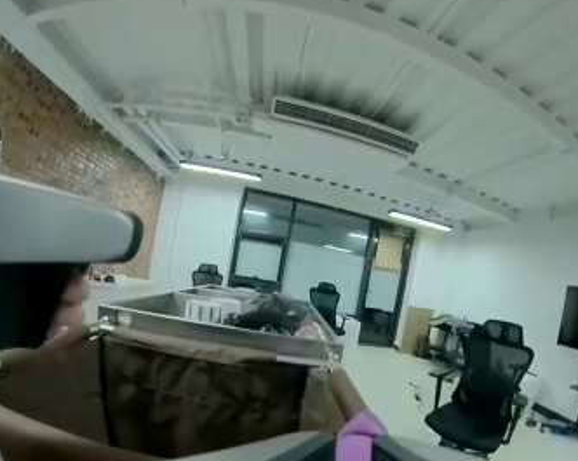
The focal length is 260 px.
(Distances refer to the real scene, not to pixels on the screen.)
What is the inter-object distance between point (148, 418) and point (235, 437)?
18.4 cm

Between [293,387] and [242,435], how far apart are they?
14.6 cm

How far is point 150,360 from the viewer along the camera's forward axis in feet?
1.509

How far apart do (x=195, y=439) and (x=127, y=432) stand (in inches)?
6.03

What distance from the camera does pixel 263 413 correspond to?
0.441m

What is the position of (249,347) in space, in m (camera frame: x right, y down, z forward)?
(-0.085, 0.226, 0.492)

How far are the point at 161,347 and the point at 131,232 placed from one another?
0.425 metres

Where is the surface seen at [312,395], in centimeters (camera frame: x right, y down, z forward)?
(3.3, 31.6, 43.9)

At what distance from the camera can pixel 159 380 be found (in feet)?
1.483

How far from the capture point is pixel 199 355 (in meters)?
0.462

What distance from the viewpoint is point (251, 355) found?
18.58 inches

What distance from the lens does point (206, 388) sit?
1.472ft

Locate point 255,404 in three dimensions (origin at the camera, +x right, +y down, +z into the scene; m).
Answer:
(-0.082, 0.330, 0.445)

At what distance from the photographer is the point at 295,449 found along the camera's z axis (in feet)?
0.234

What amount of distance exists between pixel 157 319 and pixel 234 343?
0.165 meters

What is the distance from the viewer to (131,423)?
1.414ft

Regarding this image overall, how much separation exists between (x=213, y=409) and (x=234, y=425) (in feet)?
0.171

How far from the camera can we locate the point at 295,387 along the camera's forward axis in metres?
0.458
